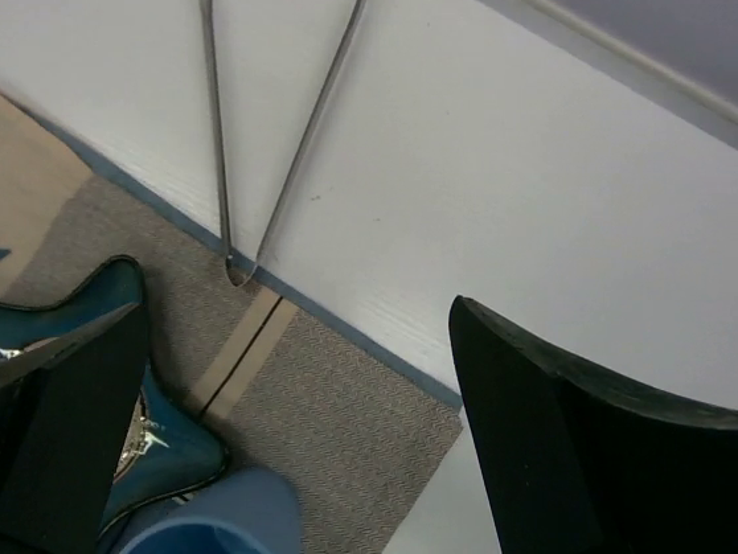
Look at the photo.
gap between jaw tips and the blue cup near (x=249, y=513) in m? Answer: Close to 0.141 m.
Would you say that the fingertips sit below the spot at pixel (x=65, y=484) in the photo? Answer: No.
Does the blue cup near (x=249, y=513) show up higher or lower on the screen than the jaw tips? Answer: The blue cup near (x=249, y=513) is lower in the photo.
